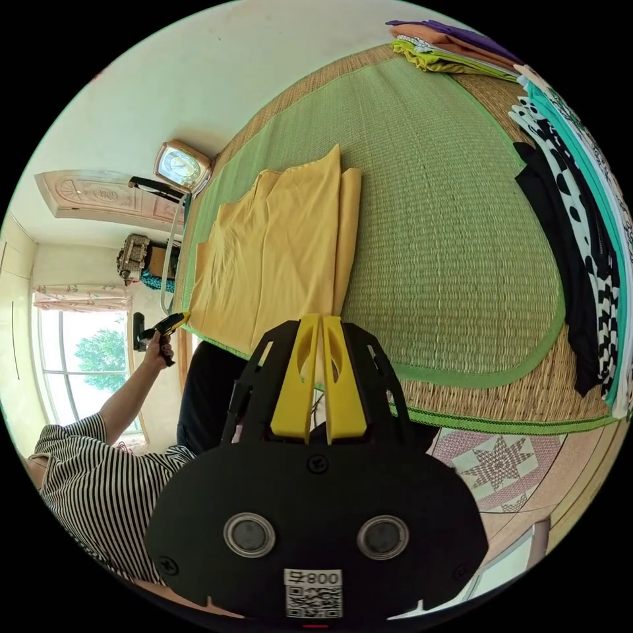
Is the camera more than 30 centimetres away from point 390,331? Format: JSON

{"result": false}

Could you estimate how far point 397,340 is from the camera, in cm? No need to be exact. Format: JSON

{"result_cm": 18}

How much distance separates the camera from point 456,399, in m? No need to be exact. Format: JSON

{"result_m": 0.14}

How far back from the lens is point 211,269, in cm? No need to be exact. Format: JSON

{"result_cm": 51}

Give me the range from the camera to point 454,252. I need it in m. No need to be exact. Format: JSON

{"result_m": 0.15}

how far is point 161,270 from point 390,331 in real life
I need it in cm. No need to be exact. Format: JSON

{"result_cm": 293}

